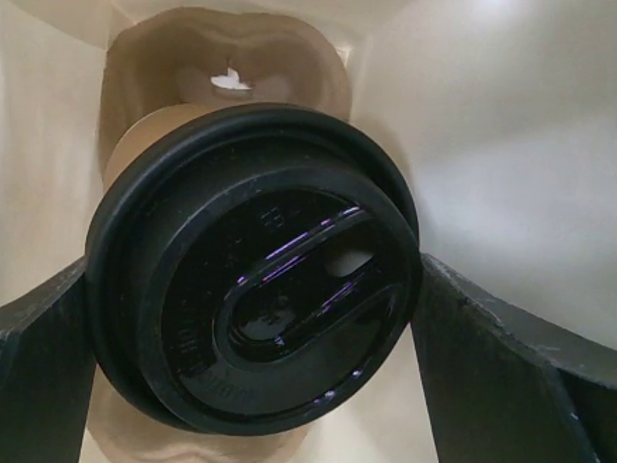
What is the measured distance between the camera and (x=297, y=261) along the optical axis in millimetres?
126

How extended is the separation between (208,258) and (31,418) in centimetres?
4.4

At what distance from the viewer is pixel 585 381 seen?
0.237 feet

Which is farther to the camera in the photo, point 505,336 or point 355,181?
point 355,181

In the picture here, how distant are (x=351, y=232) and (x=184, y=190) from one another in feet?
0.130

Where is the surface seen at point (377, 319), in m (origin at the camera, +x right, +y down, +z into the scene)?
(0.017, 0.021, 0.138)

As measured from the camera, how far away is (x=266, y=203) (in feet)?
0.388

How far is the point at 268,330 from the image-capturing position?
13.0 centimetres

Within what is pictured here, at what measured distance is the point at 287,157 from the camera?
0.393ft

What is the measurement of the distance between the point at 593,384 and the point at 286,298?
2.80 inches

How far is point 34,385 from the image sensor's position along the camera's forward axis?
0.320 ft

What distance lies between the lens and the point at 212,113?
12.3 centimetres

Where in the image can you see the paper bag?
[545,142]

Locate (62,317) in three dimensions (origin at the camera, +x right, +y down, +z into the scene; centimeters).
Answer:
(-5.0, 1.8, 11.1)

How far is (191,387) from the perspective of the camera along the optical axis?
12.4 centimetres

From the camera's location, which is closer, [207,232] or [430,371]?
[207,232]

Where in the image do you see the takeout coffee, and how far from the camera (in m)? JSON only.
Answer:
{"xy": [256, 271], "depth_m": 0.121}

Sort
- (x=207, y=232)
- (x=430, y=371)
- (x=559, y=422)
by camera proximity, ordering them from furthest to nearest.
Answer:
1. (x=430, y=371)
2. (x=207, y=232)
3. (x=559, y=422)

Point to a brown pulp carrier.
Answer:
(220, 57)
